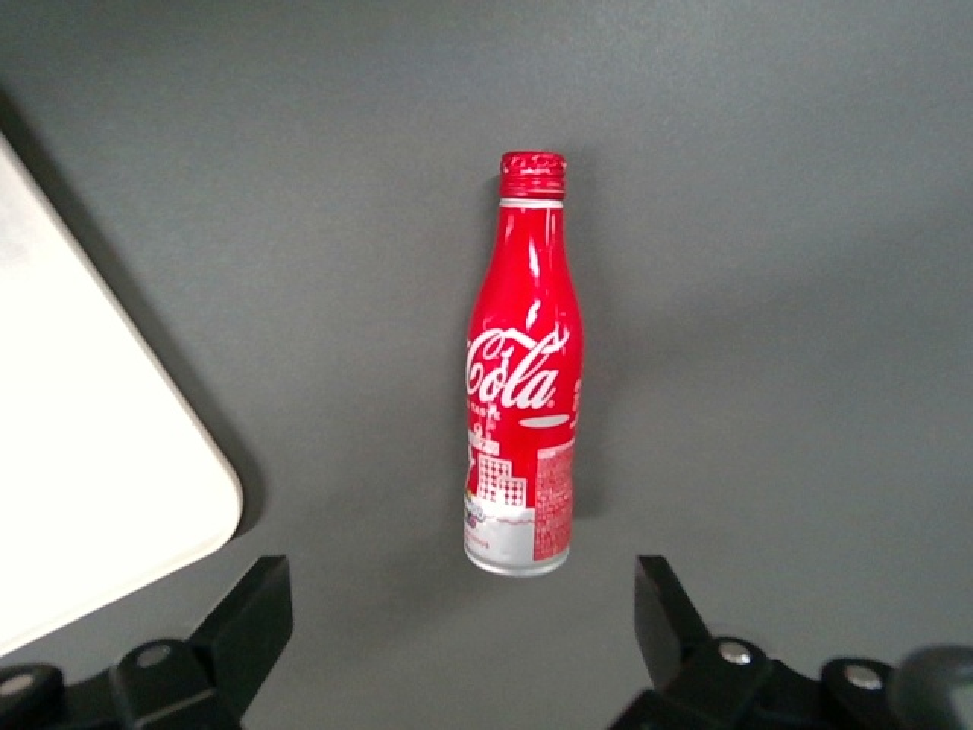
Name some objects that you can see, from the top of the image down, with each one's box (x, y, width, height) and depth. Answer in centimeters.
- white board: [0, 137, 242, 518], 30.4 cm
- red Coca-Cola bottle: [464, 152, 118, 424], 23.8 cm

